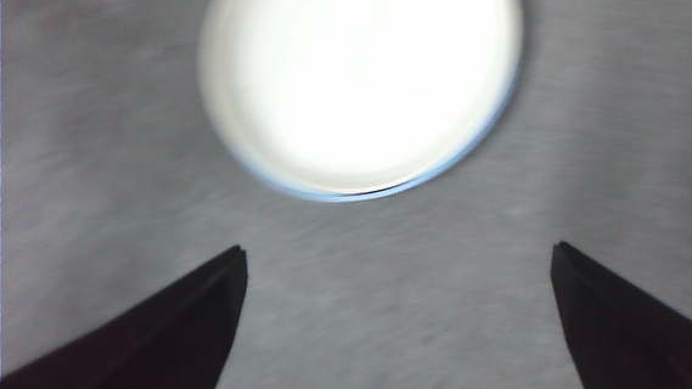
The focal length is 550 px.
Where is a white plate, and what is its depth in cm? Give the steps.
Position in the image: (359, 41)
Endpoints: (199, 68), (524, 27)
Size in pixels = √((524 − 199)² + (68 − 27)²) = 328 px
True size ≈ 23.4 cm
Distance from the camera = focal length × true size ÷ size in pixels = 550 × 23.4 ÷ 328 = 39.2 cm
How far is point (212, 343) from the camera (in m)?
0.10
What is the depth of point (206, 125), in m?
0.39
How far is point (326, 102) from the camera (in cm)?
37.4
